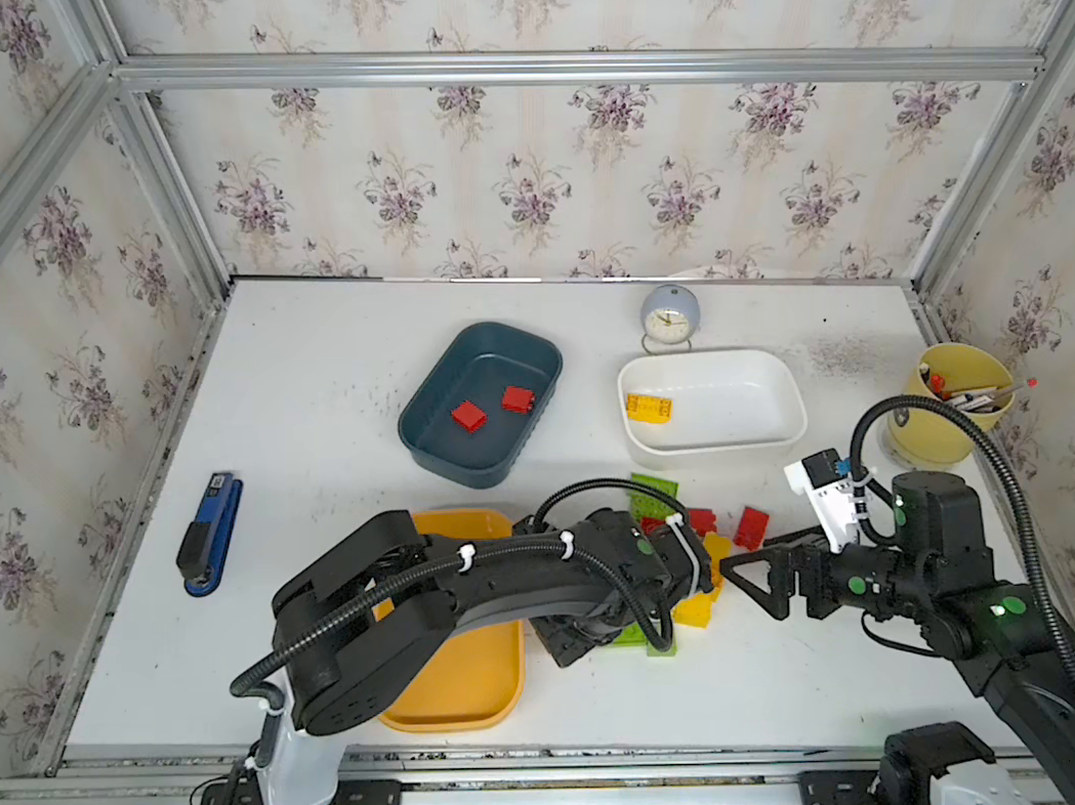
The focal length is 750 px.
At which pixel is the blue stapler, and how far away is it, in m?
(202, 555), 0.885 m
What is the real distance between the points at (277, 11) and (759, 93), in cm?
66.6
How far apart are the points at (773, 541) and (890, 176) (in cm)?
66.2
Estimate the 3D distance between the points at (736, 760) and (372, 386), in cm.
67.2
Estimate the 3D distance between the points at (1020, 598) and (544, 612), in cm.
36.1
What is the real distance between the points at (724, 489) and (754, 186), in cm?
49.3
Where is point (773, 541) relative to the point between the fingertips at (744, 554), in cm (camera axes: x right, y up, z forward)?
3.8, 0.7, 2.8
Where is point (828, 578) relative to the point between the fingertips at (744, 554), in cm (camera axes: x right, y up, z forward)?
5.4, 0.2, -8.9
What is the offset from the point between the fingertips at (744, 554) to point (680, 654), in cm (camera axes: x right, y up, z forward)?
-5.1, -13.8, 8.7
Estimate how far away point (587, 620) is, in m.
0.691
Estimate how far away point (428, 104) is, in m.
1.079
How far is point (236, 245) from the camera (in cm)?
122.3
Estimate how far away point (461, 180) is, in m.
1.169
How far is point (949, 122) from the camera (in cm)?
107.5
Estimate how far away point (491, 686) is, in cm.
82.7
